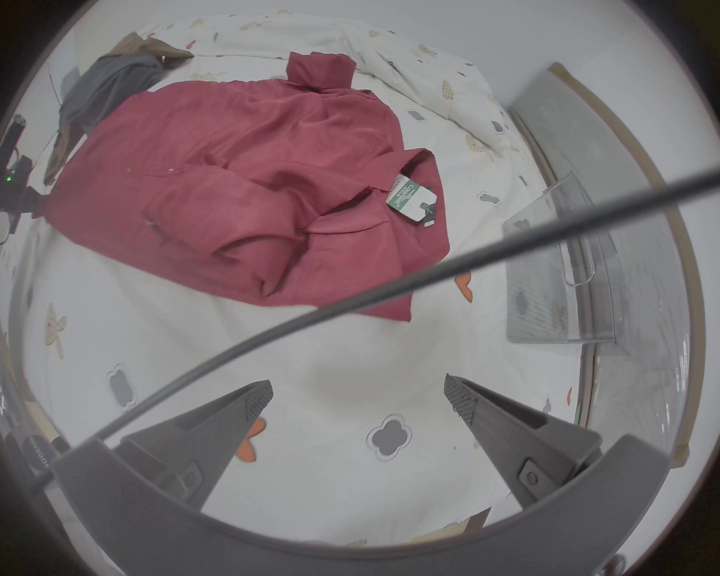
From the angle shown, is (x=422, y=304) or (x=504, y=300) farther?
(x=504, y=300)

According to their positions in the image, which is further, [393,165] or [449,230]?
[449,230]

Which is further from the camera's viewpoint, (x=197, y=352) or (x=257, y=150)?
(x=257, y=150)

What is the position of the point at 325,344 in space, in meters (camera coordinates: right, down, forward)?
(-0.030, 0.049, 0.166)

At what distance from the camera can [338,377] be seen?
0.163 metres

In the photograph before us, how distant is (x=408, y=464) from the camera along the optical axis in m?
0.158

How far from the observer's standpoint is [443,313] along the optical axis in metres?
0.208

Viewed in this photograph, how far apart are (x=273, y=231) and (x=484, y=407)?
0.509 ft

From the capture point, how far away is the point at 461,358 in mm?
202

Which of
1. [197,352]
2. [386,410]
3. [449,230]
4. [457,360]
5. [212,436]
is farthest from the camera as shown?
[449,230]

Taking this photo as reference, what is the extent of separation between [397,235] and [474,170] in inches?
11.21

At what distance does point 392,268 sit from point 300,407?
0.479 ft

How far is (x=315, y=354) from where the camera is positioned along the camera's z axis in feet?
0.531

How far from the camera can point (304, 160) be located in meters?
0.199

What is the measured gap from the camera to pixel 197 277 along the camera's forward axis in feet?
0.440

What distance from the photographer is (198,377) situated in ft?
0.420

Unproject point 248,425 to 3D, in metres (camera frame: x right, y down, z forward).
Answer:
(-0.049, 0.060, 0.067)

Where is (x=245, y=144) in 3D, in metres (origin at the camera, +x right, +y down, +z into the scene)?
(-0.140, -0.177, 0.183)

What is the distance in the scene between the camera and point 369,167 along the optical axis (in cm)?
21.4

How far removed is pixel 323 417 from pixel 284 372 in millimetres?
53

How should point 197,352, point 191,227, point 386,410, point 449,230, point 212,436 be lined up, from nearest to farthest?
1. point 212,436
2. point 191,227
3. point 197,352
4. point 386,410
5. point 449,230

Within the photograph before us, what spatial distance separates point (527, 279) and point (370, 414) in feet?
1.098

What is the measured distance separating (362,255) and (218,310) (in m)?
0.138
